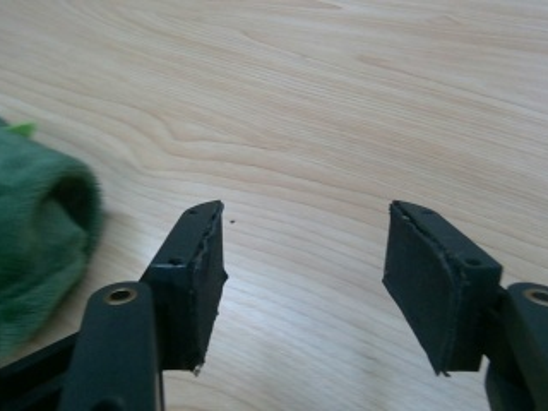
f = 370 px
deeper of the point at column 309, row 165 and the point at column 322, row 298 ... the point at column 309, row 165
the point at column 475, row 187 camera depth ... 17.4 cm
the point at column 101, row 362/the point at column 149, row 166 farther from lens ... the point at column 149, row 166
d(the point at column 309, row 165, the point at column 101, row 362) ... 15.4 cm
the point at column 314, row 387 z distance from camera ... 13.4 cm
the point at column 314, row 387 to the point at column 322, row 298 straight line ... 3.4 cm
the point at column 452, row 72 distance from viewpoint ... 22.1 cm
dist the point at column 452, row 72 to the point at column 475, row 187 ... 8.6 cm
